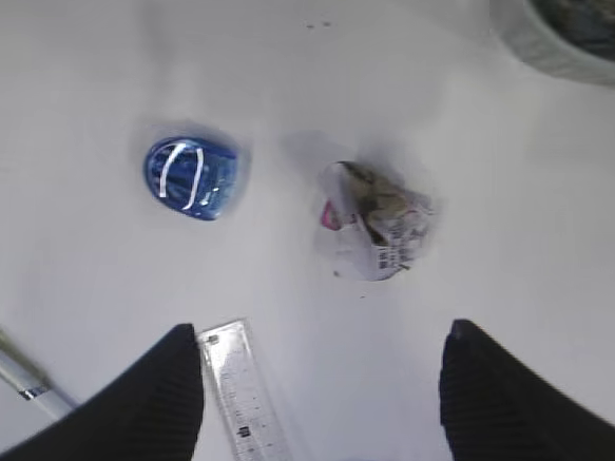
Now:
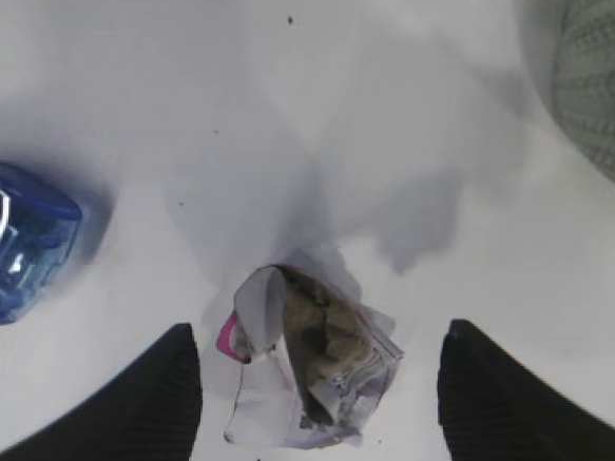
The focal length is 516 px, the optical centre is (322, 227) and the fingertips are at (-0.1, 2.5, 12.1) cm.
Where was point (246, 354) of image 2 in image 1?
[338, 225]
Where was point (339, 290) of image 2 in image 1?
[385, 178]
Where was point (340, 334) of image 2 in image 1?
[384, 196]
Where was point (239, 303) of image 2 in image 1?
[328, 191]
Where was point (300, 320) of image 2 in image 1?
[359, 189]
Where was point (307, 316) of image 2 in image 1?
[363, 187]
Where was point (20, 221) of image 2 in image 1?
[209, 162]
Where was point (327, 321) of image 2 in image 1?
[376, 191]
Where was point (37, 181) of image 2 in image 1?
[211, 143]
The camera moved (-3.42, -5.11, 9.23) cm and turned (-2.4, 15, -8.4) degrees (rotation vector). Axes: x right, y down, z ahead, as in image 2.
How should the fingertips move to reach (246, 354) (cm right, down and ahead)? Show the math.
Same point in image 1: (338, 225)
Lens distortion: small
With the camera's turn undone = (338, 225) rotated by (2.4, -15, 8.4) degrees = (203, 195)
Parallax in y = 195 − 354 = -159 px
Pixels from centre = 195 − 227 = -32 px
Depth = (focal length × move down − pixels from centre × move ahead) / parallax = (516 × (-5.11) − (-32) × 9.23) / (-159) = (-2636.76 − (-295.36)) / (-159) = -2341.4 / (-159) = 14.7 cm
Right of the camera = (x − centre x) × depth / focal length = (246 − 322) × 14.7 / 516 = -2.2 cm
Down from the camera = (y − centre y) × depth / focal length = (354 − 227) × 14.7 / 516 = 3.6 cm
Offset = (right, down, depth) − fingertips = (-2.2, 3.6, 14.7) − (-0.1, 2.5, 12.1) = (-2.1, 1.1, 2.6) cm
Between the fingers? no
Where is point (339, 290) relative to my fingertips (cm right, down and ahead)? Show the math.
Same point in image 1: (385, 178)
Lens distortion: small
With the camera's turn undone = (385, 178) rotated by (2.4, -15, 8.4) degrees = (258, 156)
Parallax in y = 156 − 290 = -134 px
Pixels from centre = 156 − 227 = -71 px
Depth = (focal length × move down − pixels from centre × move ahead) / parallax = (516 × (-5.11) − (-71) × 9.23) / (-134) = (-2636.76 − (-655.33)) / (-134) = -1981.43 / (-134) = 14.8 cm
Right of the camera = (x − centre x) × depth / focal length = (339 − 322) × 14.8 / 516 = 0.5 cm
Down from the camera = (y − centre y) × depth / focal length = (290 − 227) × 14.8 / 516 = 1.8 cm
Offset = (right, down, depth) − fingertips = (0.5, 1.8, 14.8) − (-0.1, 2.5, 12.1) = (0.6, -0.7, 2.7) cm
Between the fingers? no
